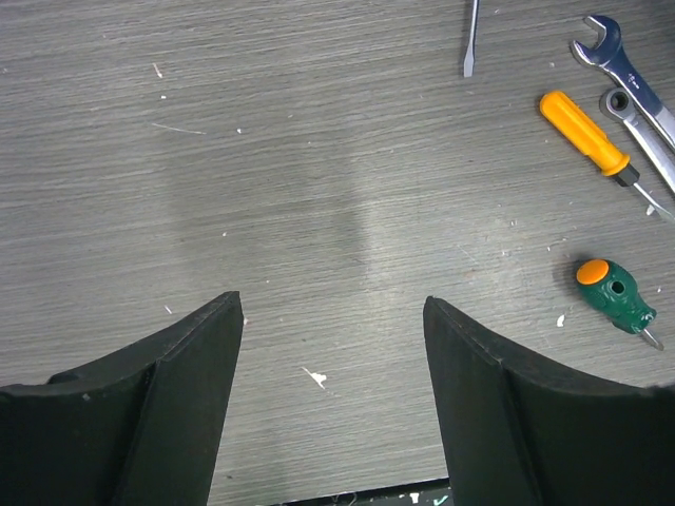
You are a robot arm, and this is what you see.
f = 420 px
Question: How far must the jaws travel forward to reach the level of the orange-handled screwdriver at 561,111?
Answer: about 17.3 centimeters

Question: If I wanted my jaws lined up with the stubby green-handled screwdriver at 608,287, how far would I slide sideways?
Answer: 18.6 centimeters to the right

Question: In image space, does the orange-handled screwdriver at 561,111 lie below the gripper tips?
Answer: no

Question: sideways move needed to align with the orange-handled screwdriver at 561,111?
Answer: 15.4 centimeters to the right

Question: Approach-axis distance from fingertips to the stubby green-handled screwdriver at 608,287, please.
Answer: about 8.0 centimeters

